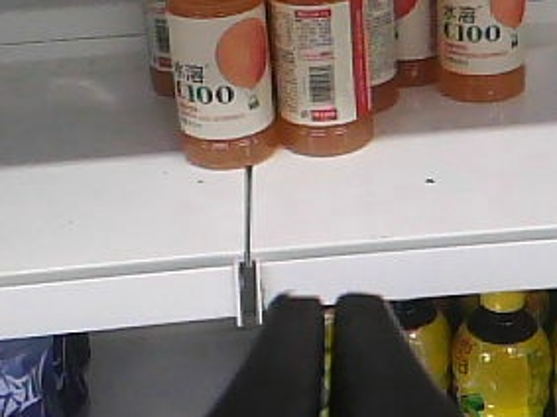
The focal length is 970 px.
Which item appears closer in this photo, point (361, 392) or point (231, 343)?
point (361, 392)

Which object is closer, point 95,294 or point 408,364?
point 408,364

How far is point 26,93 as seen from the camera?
0.765 meters

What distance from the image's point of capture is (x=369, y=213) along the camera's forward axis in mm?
570

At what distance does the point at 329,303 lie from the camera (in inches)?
21.50

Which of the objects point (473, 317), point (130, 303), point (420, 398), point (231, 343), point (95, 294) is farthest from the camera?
point (231, 343)

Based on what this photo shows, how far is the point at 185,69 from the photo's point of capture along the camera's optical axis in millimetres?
498

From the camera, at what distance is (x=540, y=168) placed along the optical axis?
0.603 m

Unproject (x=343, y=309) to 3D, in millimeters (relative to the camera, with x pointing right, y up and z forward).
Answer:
(8, -12, 117)

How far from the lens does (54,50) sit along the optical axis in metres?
0.783

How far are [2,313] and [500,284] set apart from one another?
0.273 meters

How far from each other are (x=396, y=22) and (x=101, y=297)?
32.5cm

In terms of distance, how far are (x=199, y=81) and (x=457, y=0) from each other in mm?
249

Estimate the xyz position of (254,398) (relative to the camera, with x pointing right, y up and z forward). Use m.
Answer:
(-0.002, -0.018, 0.093)

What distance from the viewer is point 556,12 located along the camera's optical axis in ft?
2.718

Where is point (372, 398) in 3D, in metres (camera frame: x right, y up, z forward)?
(0.009, -0.018, 0.092)

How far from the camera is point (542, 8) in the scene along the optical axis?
82.8 centimetres

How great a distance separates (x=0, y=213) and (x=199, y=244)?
0.107m

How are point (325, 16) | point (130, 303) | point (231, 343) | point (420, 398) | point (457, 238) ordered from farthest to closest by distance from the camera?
point (231, 343), point (325, 16), point (457, 238), point (130, 303), point (420, 398)

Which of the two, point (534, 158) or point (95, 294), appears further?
point (534, 158)

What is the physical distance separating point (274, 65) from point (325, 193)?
95 mm

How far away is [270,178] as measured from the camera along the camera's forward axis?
619 mm

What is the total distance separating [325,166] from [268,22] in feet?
0.327
